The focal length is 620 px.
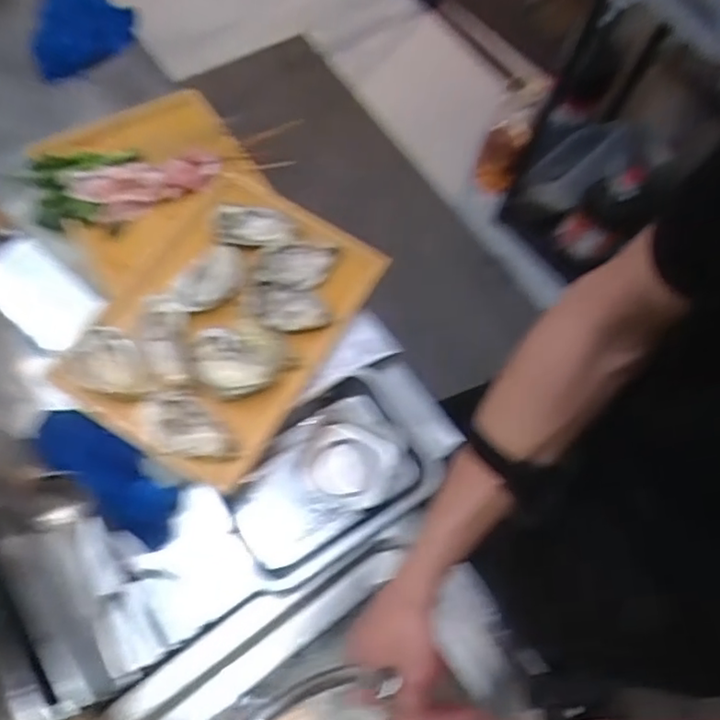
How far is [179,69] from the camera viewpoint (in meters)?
2.380

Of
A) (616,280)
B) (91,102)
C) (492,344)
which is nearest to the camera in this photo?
(616,280)

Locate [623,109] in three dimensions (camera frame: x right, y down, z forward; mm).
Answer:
(731, -693, 1727)

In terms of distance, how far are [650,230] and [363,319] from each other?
1.442 ft

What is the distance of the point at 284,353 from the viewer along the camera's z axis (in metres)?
0.745

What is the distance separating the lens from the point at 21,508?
2.247 feet

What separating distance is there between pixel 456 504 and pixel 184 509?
0.379 meters

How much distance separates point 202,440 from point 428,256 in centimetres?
124.3

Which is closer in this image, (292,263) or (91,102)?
(292,263)

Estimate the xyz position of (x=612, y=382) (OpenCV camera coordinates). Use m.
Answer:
(0.188, 0.016, 0.465)

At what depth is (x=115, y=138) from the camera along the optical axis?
37.28 inches

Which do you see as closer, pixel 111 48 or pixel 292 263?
pixel 292 263

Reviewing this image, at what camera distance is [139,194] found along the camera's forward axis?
2.791 feet

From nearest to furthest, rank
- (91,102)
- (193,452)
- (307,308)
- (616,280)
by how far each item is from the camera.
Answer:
(616,280) → (193,452) → (307,308) → (91,102)

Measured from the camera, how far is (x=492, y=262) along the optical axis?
1.763m

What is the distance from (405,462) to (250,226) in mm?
364

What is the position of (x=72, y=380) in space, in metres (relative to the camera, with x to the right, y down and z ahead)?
(-0.322, 0.023, 0.693)

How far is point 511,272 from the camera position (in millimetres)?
1709

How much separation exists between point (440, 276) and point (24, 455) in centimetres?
123.5

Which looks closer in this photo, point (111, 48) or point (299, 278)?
point (299, 278)

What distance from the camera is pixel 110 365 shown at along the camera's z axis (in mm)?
710

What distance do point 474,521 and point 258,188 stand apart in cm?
57.3

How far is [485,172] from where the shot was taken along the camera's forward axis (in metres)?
1.891
